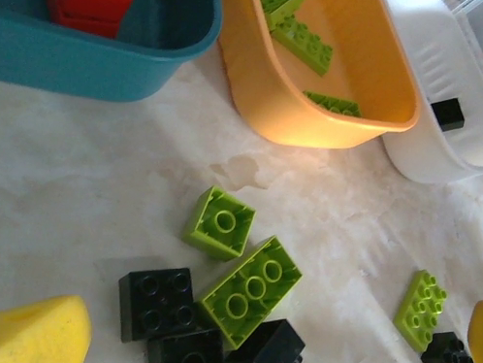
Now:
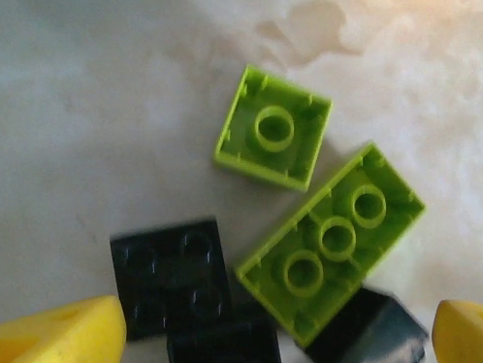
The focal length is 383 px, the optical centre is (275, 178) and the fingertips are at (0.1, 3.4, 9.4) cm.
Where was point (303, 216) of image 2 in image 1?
[236, 274]
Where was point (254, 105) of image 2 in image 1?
[212, 207]
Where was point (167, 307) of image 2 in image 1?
[162, 316]
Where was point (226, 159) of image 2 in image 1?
[198, 235]
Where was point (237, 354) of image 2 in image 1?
[198, 351]
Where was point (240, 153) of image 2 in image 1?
[207, 232]
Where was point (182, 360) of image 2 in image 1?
[167, 351]
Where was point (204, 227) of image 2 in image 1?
[185, 271]
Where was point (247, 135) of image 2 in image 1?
[210, 223]
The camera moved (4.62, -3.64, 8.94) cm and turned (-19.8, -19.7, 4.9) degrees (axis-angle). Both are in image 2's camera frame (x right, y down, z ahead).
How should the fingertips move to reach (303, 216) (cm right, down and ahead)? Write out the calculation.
Match in image 1: (236, 274)
Lens distortion: small
Without the rotation = (236, 274) rotated by (19.8, 19.7, -4.9) degrees = (373, 136)
Shift in y = 136 − 216 = -80 px
Pixels from centre = 136 − 178 = -42 px
Depth = (focal length × move down − pixels from centre × move ahead) / shift = (383 × (-3.64) − (-42) × 8.94) / (-80) = (-1394.12 − (-375.48)) / (-80) = -1018.64 / (-80) = 12.7 cm
Right of the camera = (x − centre x) × depth / focal length = (303 − 275) × 12.7 / 383 = 0.9 cm
Down from the camera = (y − centre y) × depth / focal length = (216 − 178) × 12.7 / 383 = 1.3 cm
From the fingertips = (right, down, depth) − fingertips = (0.9, 1.3, 12.7) − (0.1, 3.4, 9.4) = (0.8, -2.1, 3.3) cm
Would closing now pinch that exact spot? no
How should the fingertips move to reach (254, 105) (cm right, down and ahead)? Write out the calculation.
Match in image 1: (212, 207)
Lens distortion: small
Without the rotation = (212, 207) rotated by (19.8, 19.7, -4.9) degrees = (343, 70)
Shift in x = 343 − 254 = 89 px
Pixels from centre = 343 − 275 = 68 px
Depth = (focal length × move right − pixels from centre × move ahead) / shift = (383 × 4.62 − 68 × 8.94) / 89 = (1769.46 − 607.92) / 89 = 1161.54 / 89 = 13.1 cm
Right of the camera = (x − centre x) × depth / focal length = (254 − 275) × 13.1 / 383 = -0.7 cm
Down from the camera = (y − centre y) × depth / focal length = (105 − 178) × 13.1 / 383 = -2.5 cm
From the fingertips = (right, down, depth) − fingertips = (-0.7, -2.5, 13.1) − (0.1, 3.4, 9.4) = (-0.8, -5.9, 3.7) cm
Would closing now pinch that exact spot? no
